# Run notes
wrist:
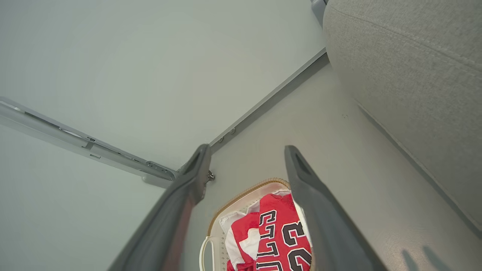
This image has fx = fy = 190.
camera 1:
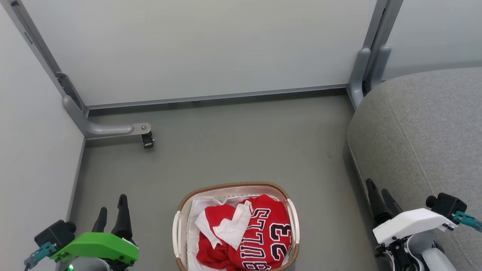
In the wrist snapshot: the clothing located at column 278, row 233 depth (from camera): 14.8 in
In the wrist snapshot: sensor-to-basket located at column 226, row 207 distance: 20.2 in
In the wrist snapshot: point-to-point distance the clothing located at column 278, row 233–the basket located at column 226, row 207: 7.1 in
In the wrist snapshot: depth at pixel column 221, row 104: 29.6 in
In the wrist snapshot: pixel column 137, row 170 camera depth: 31.8 in
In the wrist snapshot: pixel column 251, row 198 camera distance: 19.6 in
